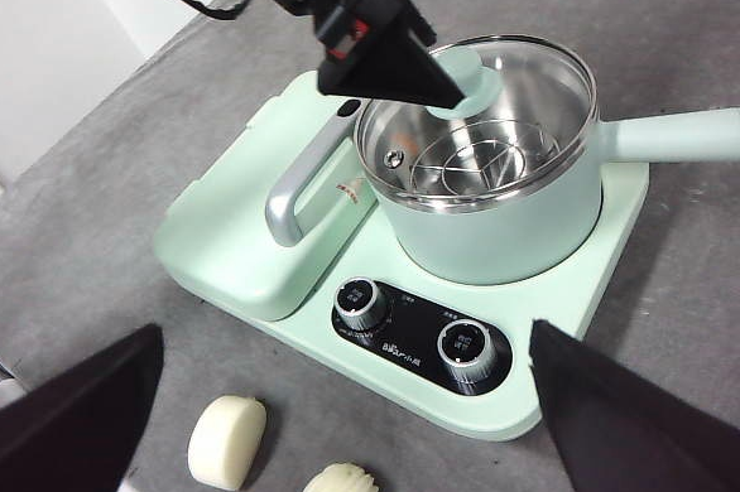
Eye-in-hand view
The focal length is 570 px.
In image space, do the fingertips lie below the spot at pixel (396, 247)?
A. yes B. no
A
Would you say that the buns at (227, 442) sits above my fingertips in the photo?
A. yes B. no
B
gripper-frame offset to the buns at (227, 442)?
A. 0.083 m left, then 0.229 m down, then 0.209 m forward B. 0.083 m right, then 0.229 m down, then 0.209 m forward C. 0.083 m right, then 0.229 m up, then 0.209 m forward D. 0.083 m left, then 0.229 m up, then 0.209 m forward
A
